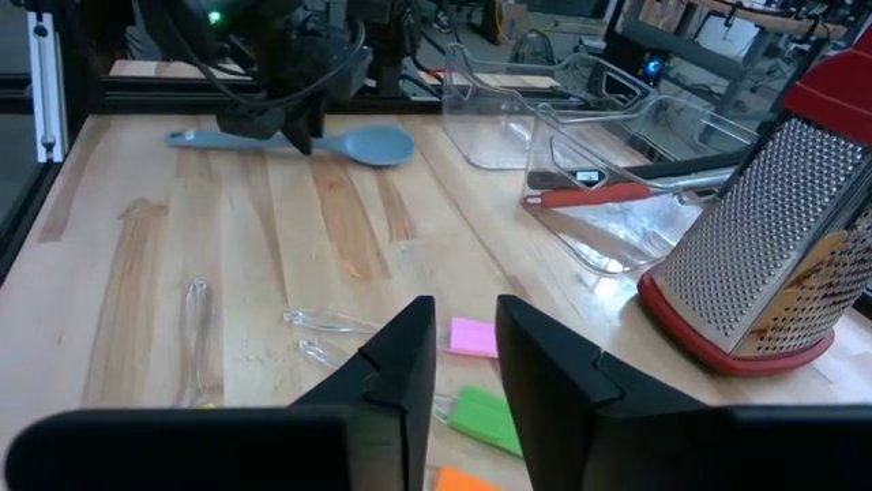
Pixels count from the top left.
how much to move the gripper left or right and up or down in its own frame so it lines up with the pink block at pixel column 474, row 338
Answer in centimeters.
1.9 right, 12.9 down
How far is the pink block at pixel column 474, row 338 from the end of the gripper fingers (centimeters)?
23.2
